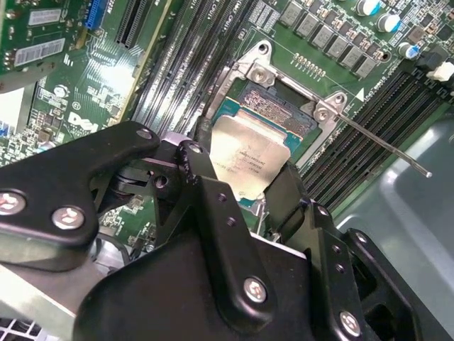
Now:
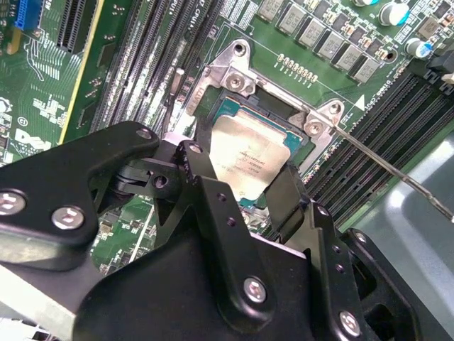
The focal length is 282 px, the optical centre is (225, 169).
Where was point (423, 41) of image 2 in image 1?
[411, 45]
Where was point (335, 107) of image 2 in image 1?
[339, 98]
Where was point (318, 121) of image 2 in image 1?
[325, 109]
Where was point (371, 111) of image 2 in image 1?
[369, 102]
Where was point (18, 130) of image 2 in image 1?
[71, 113]
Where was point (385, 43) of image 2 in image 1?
[381, 46]
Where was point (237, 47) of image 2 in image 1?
[261, 46]
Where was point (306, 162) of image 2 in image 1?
[314, 145]
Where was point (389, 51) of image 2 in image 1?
[384, 52]
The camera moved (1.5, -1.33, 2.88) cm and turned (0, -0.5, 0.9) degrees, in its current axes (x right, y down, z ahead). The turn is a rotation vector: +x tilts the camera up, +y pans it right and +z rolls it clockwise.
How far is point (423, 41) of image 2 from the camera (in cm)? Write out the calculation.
Same point in image 1: (411, 45)
Lens distortion: small
Without the rotation = (411, 45) rotated by (0, 0.5, -0.9) degrees = (413, 41)
Disparity in x = 413 - 423 = -10 px
Pixels from centre = 413 - 225 = 188 px
Depth = (focal length · move right - pixels from centre · move ahead) / disparity = (282 · 1.5 - 188 · 2.88) / (-10) = (423 - 541.44) / (-10) = -118.44 / (-10) = 11.8 cm
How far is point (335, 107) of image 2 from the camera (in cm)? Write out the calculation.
Same point in image 1: (339, 98)
Lens distortion: small
Without the rotation = (339, 98) rotated by (0, 0.5, -0.9) degrees = (341, 96)
Disparity in y = 96 - 107 = -11 px
Pixels from centre = 96 - 169 = -73 px
Depth = (focal length · move down - pixels from centre · move ahead) / disparity = (282 · (-1.33) - (-73) · 2.88) / (-11) = (-375.06 - (-210.24)) / (-11) = -164.82 / (-11) = 15.0 cm
